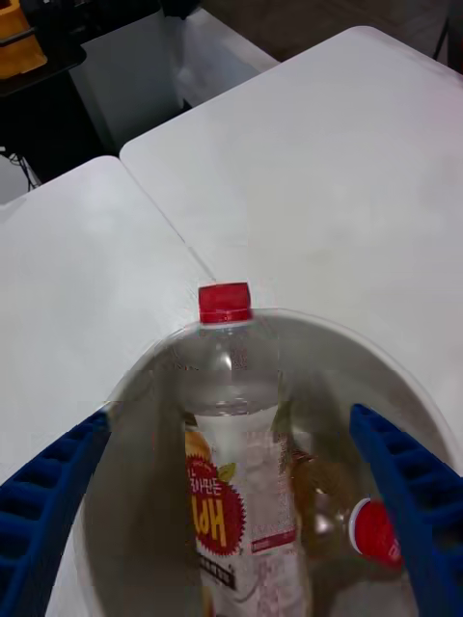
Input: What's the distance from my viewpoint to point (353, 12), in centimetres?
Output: 200.0
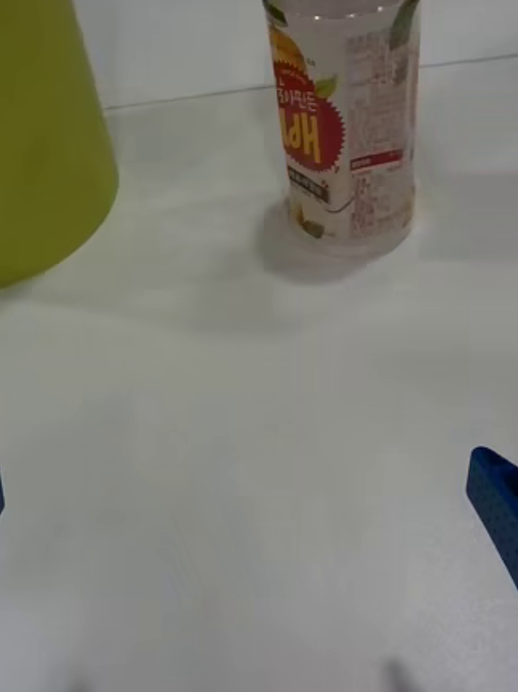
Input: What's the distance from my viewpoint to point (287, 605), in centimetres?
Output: 24.4
